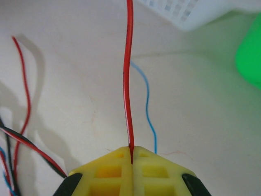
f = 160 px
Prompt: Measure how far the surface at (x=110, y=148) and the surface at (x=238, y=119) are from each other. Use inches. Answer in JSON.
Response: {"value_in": 6.3}

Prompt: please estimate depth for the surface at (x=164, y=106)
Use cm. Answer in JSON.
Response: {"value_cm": 19.7}

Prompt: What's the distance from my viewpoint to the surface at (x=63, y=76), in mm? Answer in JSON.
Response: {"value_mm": 194}

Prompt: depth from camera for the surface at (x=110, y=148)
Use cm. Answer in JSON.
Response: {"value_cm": 18.6}

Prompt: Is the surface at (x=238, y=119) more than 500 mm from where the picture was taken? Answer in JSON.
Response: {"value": false}

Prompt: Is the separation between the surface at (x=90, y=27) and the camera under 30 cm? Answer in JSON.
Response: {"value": true}

